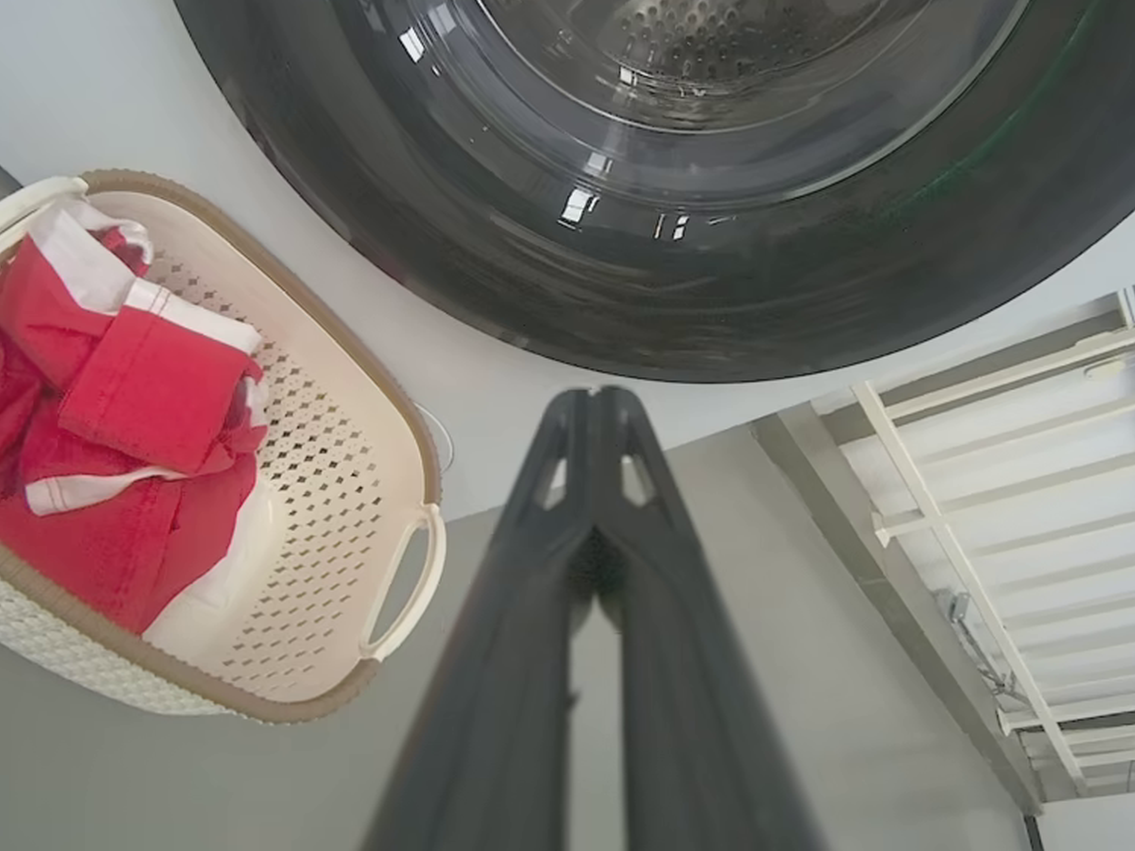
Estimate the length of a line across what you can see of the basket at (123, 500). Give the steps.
Actual size ≈ 25.4 cm
Edges: (8, 645), (298, 282)
Apparent size = √((298 - 8)² + (645 - 282)²) = 465 px
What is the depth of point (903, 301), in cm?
41.7
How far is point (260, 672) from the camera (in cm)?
47.9
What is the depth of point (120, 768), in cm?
42.5
